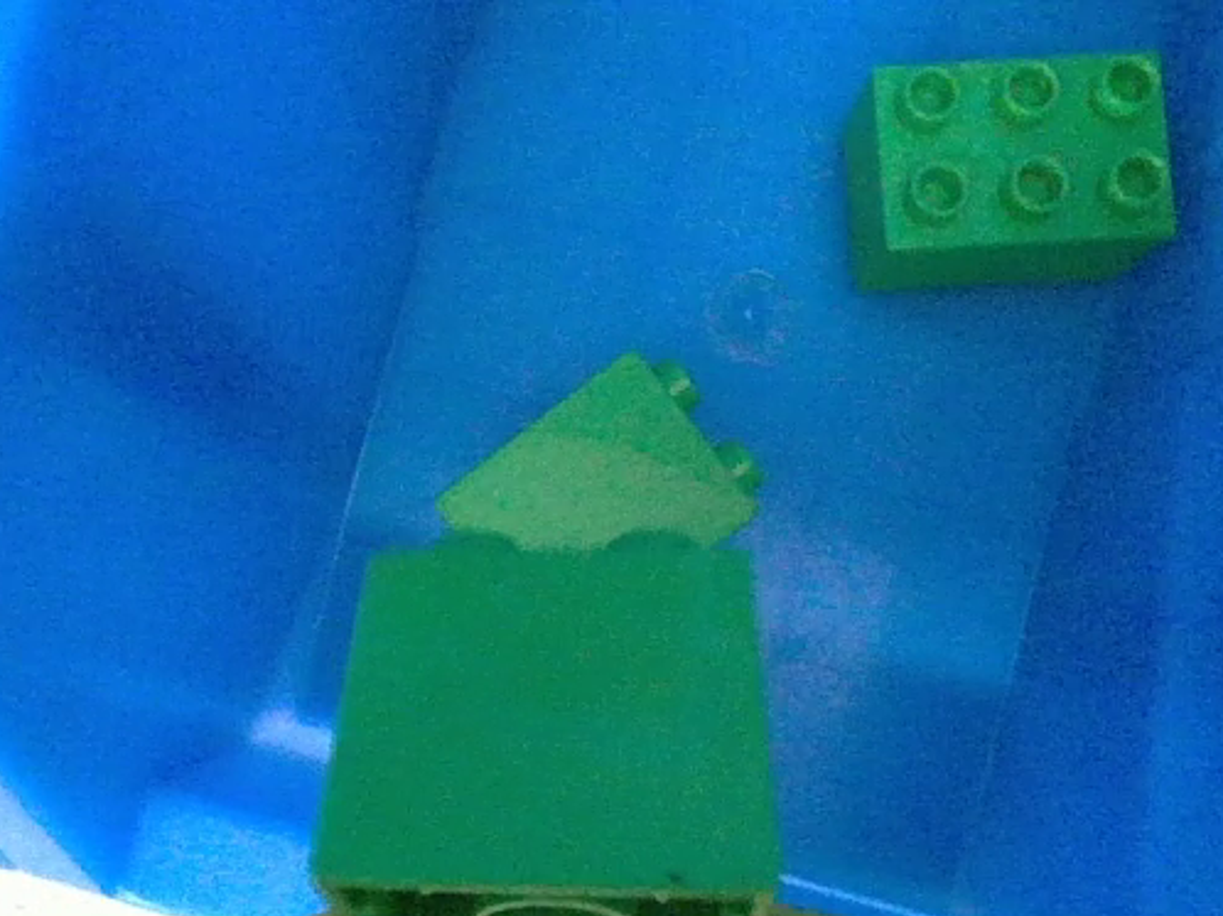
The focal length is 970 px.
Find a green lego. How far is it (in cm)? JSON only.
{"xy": [990, 170], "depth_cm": 15.8}
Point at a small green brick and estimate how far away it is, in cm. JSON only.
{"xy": [615, 460], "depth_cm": 14.6}
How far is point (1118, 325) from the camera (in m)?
0.170
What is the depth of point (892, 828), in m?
0.172
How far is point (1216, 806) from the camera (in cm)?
11.4
